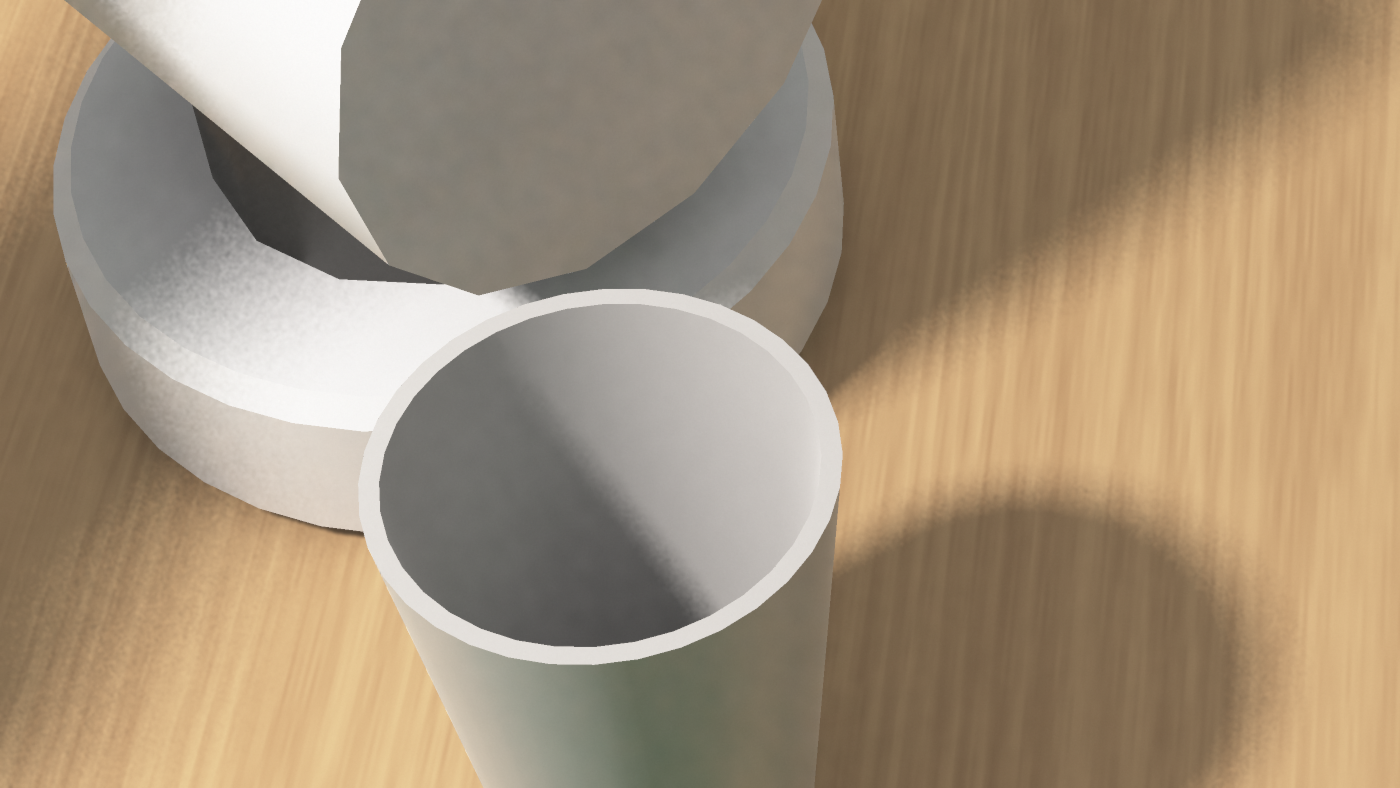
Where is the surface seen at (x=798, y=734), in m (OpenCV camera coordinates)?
(0.015, 0.050, 0.548)

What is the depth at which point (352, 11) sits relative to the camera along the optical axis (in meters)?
0.531

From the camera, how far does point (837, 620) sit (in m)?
0.610

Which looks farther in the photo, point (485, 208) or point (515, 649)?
point (485, 208)

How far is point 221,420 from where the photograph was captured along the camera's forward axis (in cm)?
61.7

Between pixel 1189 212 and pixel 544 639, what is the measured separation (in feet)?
0.503

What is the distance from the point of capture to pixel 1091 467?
62.6cm

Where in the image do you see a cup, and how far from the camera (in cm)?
(612,537), 57.7 cm

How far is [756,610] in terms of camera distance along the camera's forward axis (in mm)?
507

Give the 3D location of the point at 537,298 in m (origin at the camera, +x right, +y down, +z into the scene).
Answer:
(-0.027, -0.016, 0.615)

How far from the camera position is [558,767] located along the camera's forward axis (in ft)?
1.739

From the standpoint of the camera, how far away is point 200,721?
609mm

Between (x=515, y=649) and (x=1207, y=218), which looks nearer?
(x=515, y=649)

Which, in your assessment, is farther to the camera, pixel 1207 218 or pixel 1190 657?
pixel 1207 218

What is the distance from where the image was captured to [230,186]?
63.0cm

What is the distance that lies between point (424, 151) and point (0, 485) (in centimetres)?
13.1

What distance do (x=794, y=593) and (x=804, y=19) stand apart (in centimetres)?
12.8

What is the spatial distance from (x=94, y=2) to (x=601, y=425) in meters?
0.111
